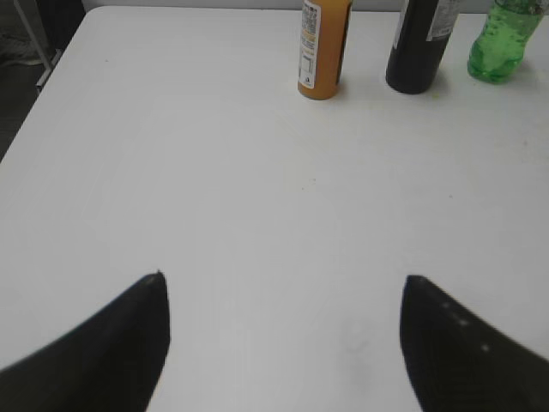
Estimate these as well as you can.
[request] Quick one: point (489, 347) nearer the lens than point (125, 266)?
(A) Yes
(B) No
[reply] A
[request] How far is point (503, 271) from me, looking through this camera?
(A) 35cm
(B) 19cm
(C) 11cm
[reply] A
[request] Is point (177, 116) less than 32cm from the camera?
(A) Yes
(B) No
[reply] B
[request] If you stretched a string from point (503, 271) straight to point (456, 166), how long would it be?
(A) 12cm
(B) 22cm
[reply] A
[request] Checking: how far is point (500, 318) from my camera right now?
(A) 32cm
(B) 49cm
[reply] A
